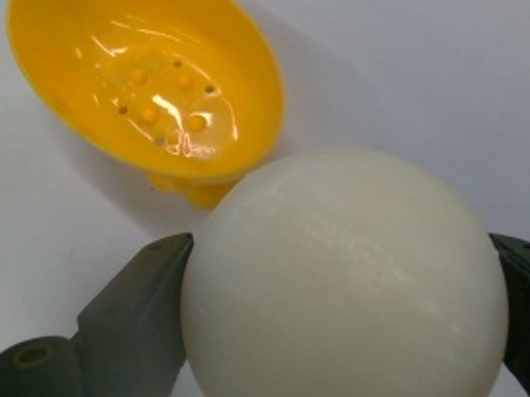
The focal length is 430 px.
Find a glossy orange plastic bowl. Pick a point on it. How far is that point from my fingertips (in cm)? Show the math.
Where the fingertips would meet: pixel (334, 259), depth ≈ 11.2 cm
Glossy orange plastic bowl: pixel (147, 83), depth ≈ 17.6 cm
Ahead = object depth − fingertip depth = 17.6 − 11.2 = 6.4 cm
Right of the fingertips ≈ -7.2 cm
Down from the fingertips ≈ -6.9 cm
Straight-line distance = √(ahead² + right² + down²) = √(6.4² + (-7.2)² + (-6.9)²) = 11.8 cm
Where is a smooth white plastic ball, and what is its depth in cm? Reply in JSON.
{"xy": [343, 309], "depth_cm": 7.1}
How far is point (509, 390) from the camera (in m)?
0.167
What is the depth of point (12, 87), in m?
0.221
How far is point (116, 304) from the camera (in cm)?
7.0
